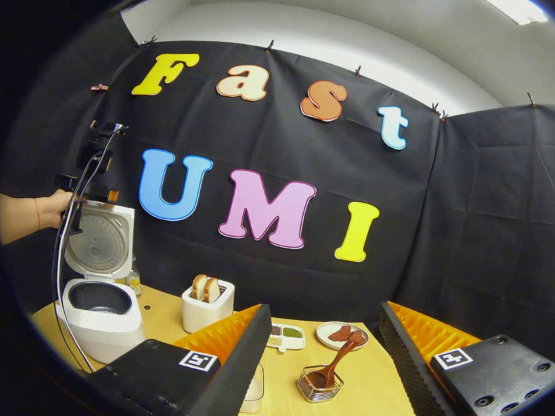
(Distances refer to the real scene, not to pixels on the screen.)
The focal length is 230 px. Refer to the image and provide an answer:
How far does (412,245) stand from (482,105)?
160.8 cm

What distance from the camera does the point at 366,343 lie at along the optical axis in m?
0.589

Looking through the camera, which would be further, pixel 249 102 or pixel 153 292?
pixel 249 102

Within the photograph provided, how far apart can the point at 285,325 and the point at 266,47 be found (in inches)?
58.93

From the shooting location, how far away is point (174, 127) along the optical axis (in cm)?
84.2

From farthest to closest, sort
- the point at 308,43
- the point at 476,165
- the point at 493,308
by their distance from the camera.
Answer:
the point at 308,43 → the point at 476,165 → the point at 493,308

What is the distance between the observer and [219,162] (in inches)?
34.95

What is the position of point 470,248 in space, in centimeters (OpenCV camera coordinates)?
(80.1, 20.5, 65.4)

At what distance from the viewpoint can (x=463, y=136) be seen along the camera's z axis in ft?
2.614

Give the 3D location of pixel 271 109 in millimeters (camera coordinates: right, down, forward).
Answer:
(-45, -486, 882)

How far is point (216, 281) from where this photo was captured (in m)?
0.653

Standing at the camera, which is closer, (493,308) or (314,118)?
(493,308)

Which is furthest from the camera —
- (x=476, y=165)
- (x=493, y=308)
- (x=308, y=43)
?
(x=308, y=43)

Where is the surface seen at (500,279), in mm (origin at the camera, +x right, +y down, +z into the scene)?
(815, 324, 461)

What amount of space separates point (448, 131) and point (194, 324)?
1555mm

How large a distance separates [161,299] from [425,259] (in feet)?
3.998

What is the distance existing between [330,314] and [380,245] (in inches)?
17.81

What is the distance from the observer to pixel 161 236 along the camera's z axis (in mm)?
862

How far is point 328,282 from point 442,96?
5.042ft

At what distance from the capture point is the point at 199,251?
888mm

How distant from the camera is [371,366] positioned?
1.535 feet

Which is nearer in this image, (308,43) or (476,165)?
(476,165)

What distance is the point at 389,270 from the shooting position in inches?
36.96
